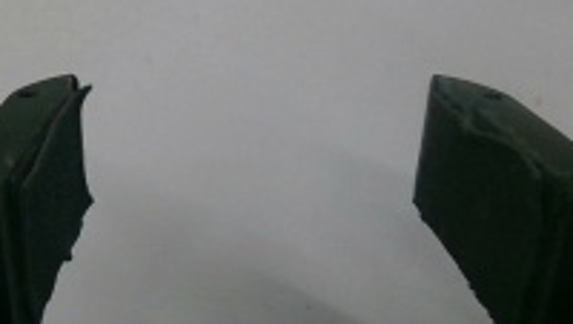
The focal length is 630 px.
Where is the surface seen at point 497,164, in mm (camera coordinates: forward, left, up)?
(83, -26, 0)

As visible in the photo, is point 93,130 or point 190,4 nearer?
point 93,130

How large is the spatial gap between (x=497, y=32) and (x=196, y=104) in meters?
0.08

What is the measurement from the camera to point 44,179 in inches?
2.97

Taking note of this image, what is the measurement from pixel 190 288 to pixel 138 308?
11mm

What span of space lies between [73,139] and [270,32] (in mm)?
99

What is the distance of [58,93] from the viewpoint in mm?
87

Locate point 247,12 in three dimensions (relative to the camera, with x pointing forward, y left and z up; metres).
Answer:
(0.184, 0.012, 0.045)

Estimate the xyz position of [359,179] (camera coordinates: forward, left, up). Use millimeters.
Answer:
(144, -16, -4)

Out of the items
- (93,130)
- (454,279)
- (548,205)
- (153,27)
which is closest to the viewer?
(548,205)

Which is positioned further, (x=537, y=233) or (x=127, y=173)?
(x=127, y=173)

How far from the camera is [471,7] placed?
0.600 feet

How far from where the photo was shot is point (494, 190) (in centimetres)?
8.4

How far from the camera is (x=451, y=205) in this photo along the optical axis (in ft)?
0.31

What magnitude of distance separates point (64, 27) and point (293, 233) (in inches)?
3.93

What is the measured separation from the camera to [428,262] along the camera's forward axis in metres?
0.13

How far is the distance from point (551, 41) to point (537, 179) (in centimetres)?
11.1

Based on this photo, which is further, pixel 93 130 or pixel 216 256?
pixel 93 130

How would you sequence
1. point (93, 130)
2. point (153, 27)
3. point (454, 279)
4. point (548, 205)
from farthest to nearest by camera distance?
point (153, 27), point (93, 130), point (454, 279), point (548, 205)

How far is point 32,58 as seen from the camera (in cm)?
17.2

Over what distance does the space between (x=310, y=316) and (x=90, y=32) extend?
0.353 ft

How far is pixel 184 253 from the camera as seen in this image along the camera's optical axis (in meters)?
0.13

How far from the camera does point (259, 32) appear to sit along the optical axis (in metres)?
0.18
